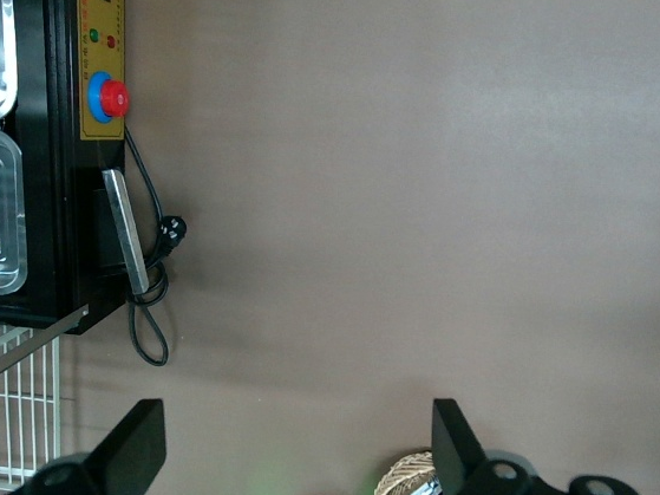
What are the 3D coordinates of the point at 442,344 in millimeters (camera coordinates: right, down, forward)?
(156, 134, 631)

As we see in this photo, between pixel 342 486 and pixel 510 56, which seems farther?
pixel 342 486

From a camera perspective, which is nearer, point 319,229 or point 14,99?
point 14,99

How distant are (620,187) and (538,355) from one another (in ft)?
0.808

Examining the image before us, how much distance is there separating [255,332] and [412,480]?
0.309 meters

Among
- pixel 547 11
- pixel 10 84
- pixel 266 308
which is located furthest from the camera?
pixel 266 308

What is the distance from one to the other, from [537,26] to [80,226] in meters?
0.562

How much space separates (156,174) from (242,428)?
38.5 centimetres

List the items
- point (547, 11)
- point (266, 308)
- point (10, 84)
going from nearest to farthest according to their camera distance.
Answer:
point (10, 84), point (547, 11), point (266, 308)

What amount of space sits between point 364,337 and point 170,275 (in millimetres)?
280

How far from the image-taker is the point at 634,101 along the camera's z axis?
1.756 ft

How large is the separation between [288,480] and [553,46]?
69.7 cm

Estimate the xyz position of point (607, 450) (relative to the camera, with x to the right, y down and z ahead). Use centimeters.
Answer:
(40.5, 29.7, 65.3)

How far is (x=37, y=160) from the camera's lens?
0.454 meters

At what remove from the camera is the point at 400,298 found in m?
0.619

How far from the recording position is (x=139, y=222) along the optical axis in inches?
24.22

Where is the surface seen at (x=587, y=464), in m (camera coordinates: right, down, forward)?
(0.395, 0.333, 0.688)

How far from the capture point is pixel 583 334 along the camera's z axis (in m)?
0.613

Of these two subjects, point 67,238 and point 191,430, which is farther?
point 191,430

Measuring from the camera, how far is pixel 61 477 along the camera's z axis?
3.72 inches

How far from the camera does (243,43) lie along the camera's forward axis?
0.550 metres

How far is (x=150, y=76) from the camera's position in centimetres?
56.6

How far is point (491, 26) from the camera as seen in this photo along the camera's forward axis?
0.526 meters
